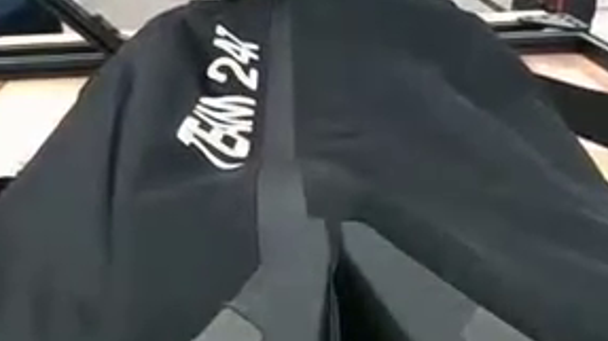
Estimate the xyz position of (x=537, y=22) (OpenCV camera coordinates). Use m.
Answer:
(0.278, -0.178, 0.828)

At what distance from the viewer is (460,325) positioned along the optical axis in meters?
0.07

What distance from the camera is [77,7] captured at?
73.1 centimetres

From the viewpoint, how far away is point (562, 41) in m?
0.78

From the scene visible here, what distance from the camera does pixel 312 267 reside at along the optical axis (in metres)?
0.09

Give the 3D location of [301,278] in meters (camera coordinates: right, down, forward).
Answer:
(0.000, 0.013, 0.082)

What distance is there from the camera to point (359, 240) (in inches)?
3.79

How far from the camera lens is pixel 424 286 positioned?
82mm

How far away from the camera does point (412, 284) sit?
8.2 cm

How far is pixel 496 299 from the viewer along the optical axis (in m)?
0.23

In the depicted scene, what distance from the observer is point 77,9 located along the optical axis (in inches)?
28.76
